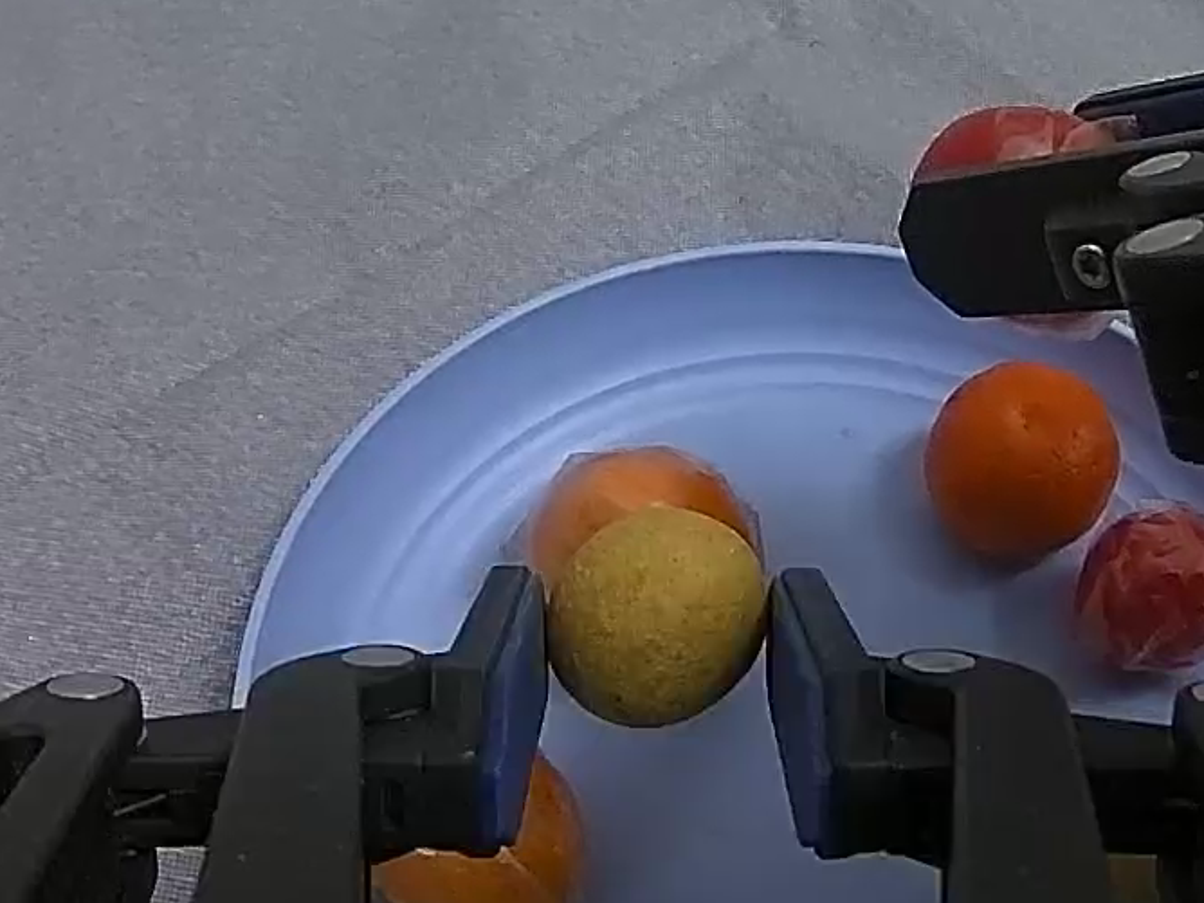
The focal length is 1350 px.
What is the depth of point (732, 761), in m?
0.227
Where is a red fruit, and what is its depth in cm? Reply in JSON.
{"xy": [1158, 597], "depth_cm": 22.6}
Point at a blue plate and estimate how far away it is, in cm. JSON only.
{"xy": [797, 368], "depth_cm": 28.2}
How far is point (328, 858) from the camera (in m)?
0.073
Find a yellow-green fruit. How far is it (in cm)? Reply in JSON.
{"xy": [658, 604], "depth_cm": 13.4}
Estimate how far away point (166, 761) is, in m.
0.089
